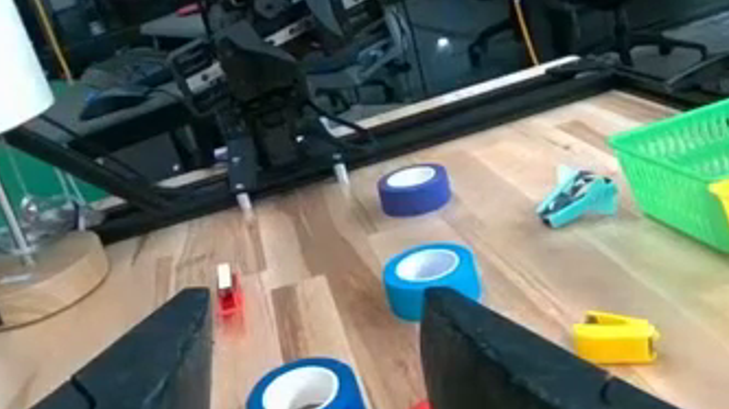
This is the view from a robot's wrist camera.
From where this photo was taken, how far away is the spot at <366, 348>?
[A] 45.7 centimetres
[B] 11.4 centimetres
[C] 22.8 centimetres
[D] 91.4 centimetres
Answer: [A]
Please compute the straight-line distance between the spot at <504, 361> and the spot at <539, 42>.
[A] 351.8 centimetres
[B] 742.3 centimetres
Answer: [A]
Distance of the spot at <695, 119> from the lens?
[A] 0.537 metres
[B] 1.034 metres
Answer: [A]
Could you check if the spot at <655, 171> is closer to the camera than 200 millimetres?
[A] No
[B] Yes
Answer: [A]
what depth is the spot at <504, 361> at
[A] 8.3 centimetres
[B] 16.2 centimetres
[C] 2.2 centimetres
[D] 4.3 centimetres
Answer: [A]
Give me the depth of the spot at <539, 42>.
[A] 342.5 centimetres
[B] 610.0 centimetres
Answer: [A]
